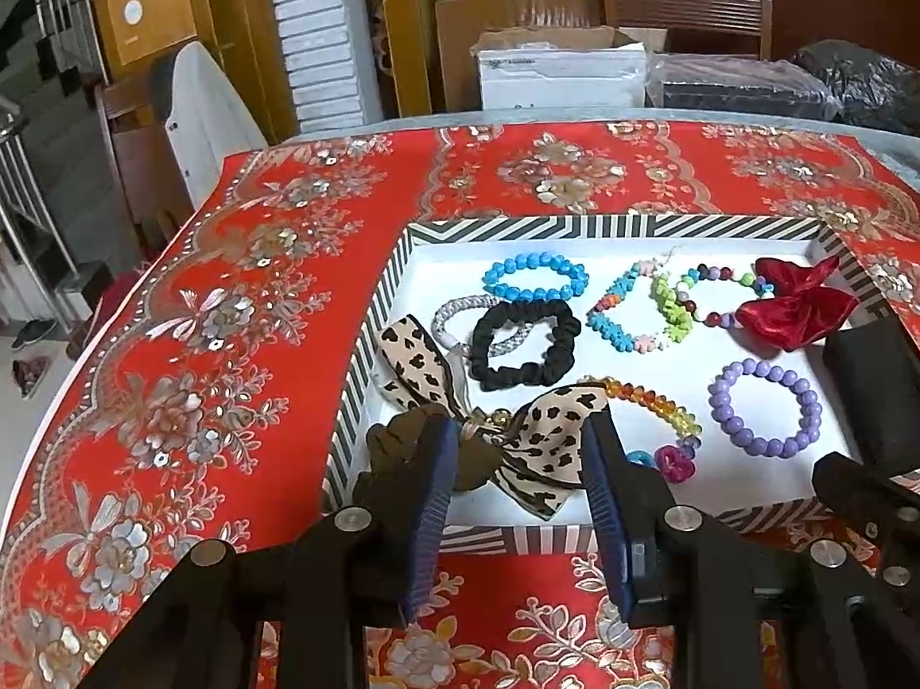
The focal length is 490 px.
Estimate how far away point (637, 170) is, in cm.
48.8
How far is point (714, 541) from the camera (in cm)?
6.8
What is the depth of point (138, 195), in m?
0.989
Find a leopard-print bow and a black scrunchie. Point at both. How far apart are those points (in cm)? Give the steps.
Leopard-print bow: pixel (540, 439), depth ≈ 21.7 cm
Black scrunchie: pixel (557, 361), depth ≈ 27.9 cm
Offset in the image plane ≈ 3.1 cm
Depth offset = 27.9 - 21.7 = 6.2 cm
Straight-line distance = √(offset in the image plane² + depth offset²) = √(3.1² + 6.2²) = 6.9 cm
